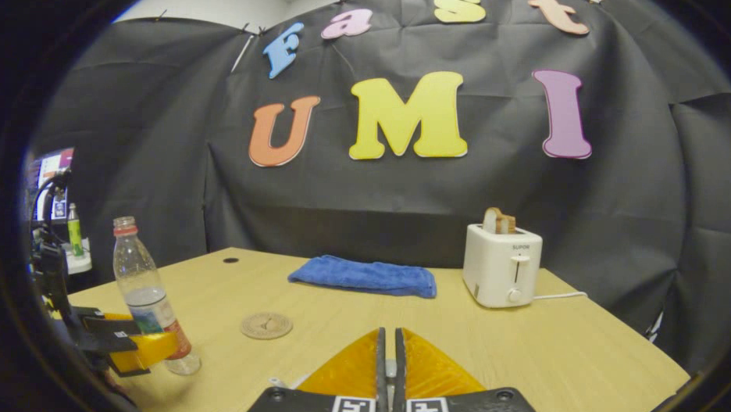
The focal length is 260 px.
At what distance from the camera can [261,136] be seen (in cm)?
90.5

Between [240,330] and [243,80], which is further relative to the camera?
[243,80]

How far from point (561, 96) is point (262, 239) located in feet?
3.70

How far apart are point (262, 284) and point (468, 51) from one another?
3.175ft

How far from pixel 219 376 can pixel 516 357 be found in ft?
1.33

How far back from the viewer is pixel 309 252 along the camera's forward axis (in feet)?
2.68

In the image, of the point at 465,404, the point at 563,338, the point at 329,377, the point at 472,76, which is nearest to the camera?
the point at 465,404

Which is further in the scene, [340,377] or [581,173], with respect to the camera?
[581,173]

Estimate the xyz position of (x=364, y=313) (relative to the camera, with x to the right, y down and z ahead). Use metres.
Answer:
(-0.006, 0.228, 0.428)

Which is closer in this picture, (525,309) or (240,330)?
(240,330)

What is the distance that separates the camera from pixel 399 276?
58.2cm

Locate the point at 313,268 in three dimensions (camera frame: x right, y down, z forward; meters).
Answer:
(-0.140, 0.184, 0.630)

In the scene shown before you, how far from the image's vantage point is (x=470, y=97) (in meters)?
0.61

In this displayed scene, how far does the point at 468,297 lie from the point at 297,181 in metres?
0.66

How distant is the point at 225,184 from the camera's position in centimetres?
95.6

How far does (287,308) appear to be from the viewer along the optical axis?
0.44 meters

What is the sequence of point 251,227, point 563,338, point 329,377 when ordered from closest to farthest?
point 329,377 → point 563,338 → point 251,227

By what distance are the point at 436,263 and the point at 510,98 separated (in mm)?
589

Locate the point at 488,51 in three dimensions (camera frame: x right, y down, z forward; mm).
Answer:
(366, -569, 580)

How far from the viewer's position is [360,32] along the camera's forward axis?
2.554 feet

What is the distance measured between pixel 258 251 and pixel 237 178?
33.9 cm

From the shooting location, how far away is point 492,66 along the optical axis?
577 millimetres

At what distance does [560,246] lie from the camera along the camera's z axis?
21.21 inches
